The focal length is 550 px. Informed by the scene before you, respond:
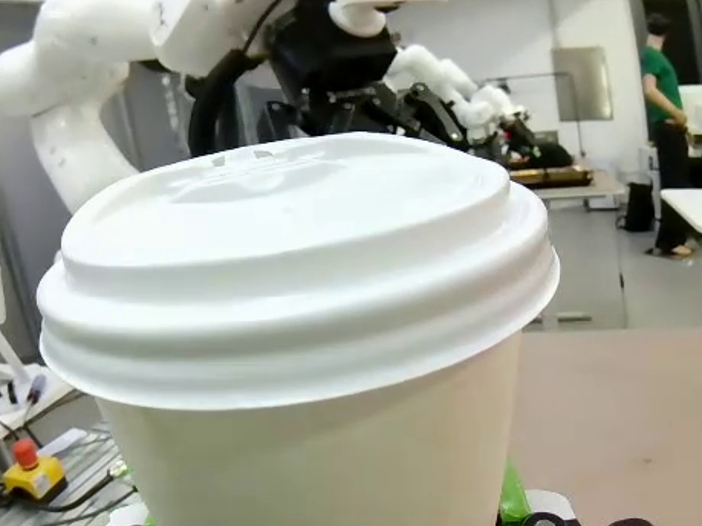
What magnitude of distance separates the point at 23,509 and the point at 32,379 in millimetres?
293

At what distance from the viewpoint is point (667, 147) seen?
3.736 meters

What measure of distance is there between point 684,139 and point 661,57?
0.651 metres

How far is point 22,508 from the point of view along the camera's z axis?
70.5 centimetres

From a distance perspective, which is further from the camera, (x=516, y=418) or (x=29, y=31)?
(x=29, y=31)

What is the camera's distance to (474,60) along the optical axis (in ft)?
18.959

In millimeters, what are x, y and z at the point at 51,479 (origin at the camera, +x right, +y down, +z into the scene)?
(-470, 336, 742)

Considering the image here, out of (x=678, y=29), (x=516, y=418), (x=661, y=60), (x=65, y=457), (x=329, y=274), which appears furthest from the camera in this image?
(x=678, y=29)

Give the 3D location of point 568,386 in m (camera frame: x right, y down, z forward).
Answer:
(0.260, 0.141, 0.620)

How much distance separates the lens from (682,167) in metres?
3.746

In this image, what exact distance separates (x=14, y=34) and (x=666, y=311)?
4017 millimetres

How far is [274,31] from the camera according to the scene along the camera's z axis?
0.374m

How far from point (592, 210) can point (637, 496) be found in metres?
5.617

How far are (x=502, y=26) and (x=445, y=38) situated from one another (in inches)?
25.52

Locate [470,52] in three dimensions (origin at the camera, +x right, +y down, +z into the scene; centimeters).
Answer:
(133.0, -231.6, 577.5)

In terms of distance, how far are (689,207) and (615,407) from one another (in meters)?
1.194

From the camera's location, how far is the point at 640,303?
9.679ft

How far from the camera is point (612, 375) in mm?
624

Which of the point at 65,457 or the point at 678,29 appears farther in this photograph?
the point at 678,29

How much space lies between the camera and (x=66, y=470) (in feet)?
2.687

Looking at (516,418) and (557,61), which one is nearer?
(516,418)

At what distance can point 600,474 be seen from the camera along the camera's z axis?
17.73 inches

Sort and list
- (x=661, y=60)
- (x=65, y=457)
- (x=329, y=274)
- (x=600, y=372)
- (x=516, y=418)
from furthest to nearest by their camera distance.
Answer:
(x=661, y=60)
(x=65, y=457)
(x=600, y=372)
(x=516, y=418)
(x=329, y=274)
